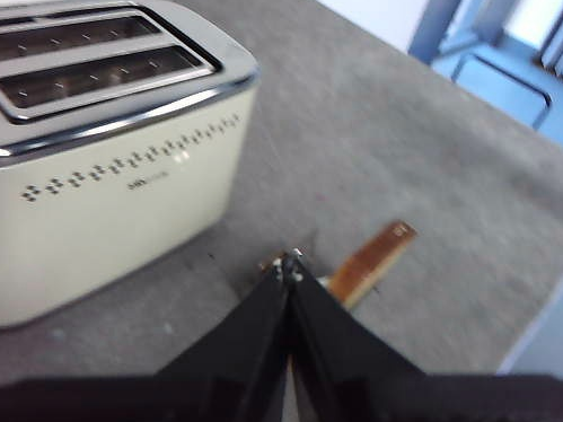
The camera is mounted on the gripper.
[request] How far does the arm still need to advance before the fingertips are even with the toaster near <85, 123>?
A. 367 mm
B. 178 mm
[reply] B. 178 mm
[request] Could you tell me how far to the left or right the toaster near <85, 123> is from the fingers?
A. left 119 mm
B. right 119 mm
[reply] A. left 119 mm
